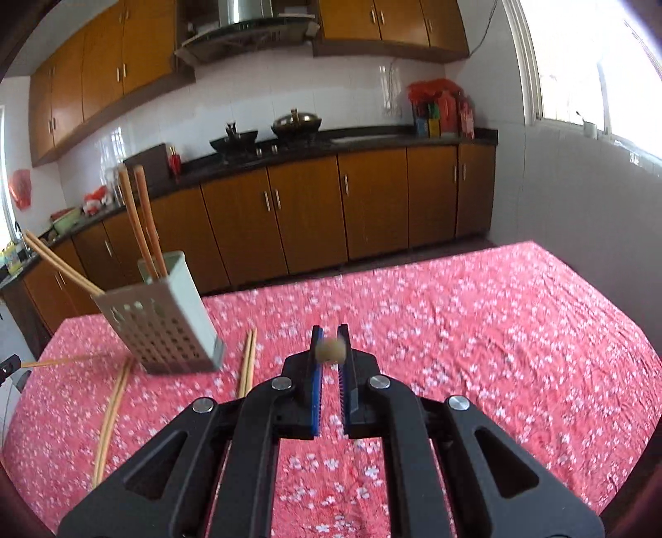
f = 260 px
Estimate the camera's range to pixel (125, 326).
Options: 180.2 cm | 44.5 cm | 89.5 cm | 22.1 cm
22.1 cm
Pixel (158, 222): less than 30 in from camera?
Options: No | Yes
No
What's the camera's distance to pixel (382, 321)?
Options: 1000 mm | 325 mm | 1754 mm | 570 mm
325 mm
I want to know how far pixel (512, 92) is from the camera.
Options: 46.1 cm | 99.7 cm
99.7 cm
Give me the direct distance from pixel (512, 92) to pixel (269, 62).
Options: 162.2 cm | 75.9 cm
162.2 cm
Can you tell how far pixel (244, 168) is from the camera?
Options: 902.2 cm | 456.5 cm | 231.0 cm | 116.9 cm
116.9 cm
